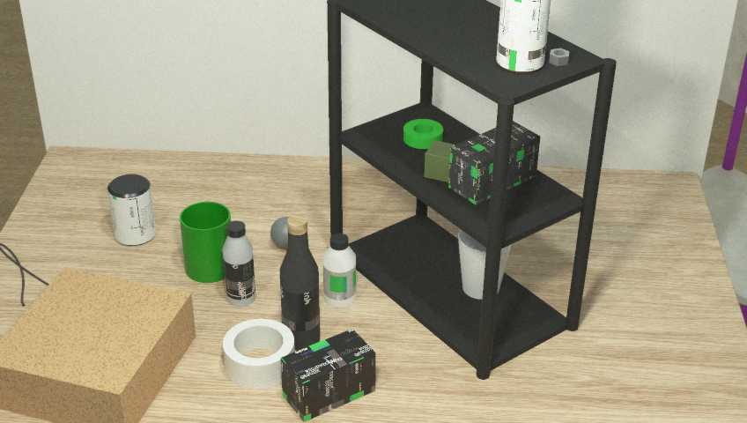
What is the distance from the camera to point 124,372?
1618 millimetres

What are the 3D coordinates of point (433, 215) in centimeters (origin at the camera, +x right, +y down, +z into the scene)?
(11.2, 0.7, 210.9)

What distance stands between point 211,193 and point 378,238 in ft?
1.164

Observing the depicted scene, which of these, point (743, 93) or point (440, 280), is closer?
point (440, 280)

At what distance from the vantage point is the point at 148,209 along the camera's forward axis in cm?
199.7

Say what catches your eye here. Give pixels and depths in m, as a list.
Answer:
- cube [438, 161]: 1.736 m

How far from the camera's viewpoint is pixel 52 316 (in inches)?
67.63

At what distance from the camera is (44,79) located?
2219 mm

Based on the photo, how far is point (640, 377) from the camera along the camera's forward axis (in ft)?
5.743

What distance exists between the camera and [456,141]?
6.076 ft

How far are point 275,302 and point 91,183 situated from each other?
524mm

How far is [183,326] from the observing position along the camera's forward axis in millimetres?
1762

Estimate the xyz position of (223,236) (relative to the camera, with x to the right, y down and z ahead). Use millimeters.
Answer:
(-252, 42, 1898)

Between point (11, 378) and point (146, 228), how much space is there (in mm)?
448

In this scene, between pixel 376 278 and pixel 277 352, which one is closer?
pixel 277 352

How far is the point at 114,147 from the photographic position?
7.538 ft

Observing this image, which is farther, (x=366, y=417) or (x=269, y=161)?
(x=269, y=161)

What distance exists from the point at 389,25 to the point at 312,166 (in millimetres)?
626
